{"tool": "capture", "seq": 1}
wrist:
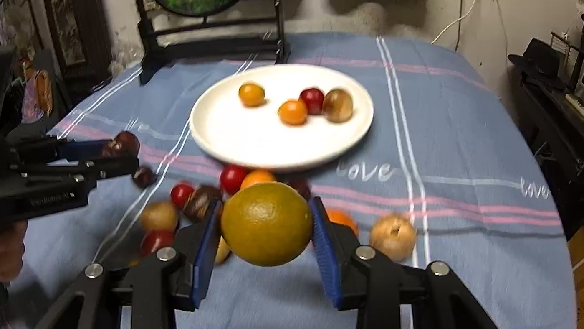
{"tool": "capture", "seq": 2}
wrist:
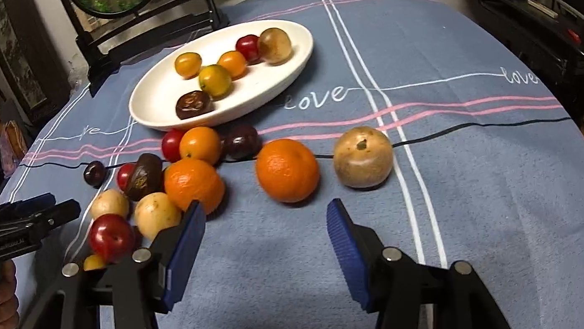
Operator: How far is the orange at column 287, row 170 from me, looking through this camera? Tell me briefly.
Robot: About 6.2 inches.
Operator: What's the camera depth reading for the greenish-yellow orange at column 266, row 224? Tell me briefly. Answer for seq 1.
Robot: 3.7 inches.
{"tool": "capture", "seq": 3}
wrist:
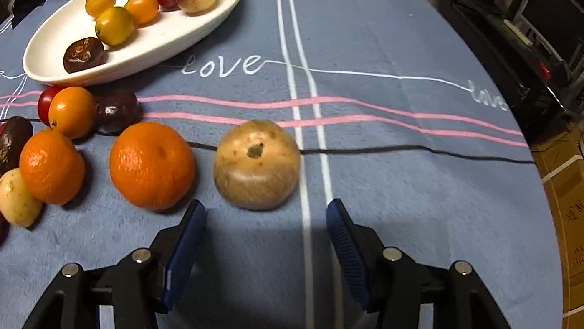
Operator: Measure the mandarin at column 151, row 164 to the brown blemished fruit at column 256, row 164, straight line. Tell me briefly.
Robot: 1.8 inches or so.
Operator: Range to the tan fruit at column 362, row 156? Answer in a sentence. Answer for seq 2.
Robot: That's 6.1 inches.
